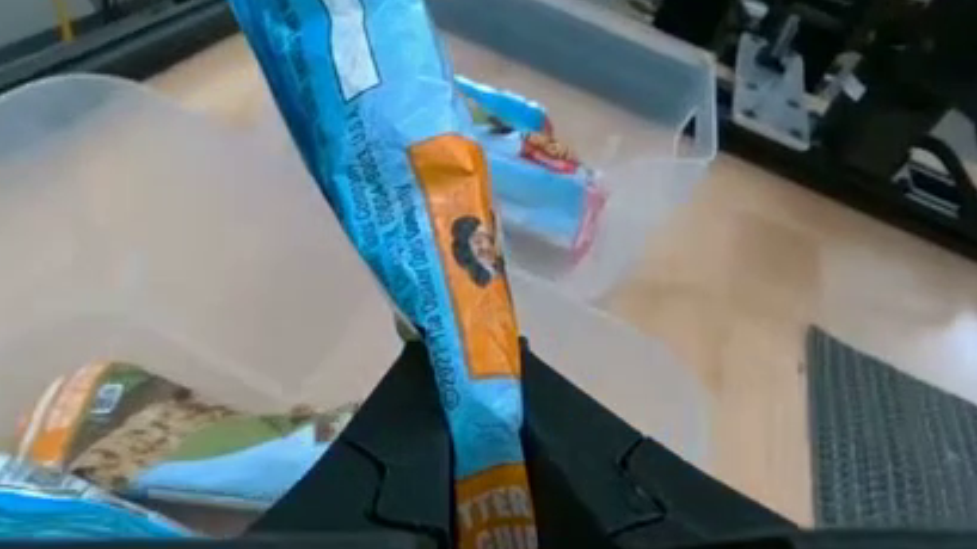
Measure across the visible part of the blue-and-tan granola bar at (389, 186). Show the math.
Physical span ≈ 2.0 cm
Endpoints: (334, 210), (481, 148)
Apparent span = √((481 − 334)² + (210 − 148)²) = 160 px
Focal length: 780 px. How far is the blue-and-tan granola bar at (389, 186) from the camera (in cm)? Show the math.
Depth = focal length × physical span ÷ apparent span = 780 × 2.0 ÷ 160 = 9.8 cm
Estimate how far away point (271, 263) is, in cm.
30.5
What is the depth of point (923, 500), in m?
0.295
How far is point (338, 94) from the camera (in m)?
0.100
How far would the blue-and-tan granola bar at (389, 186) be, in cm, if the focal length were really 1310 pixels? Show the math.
Depth = focal length × physical span ÷ apparent span = 1310 × 2.0 ÷ 160 = 16.4 cm
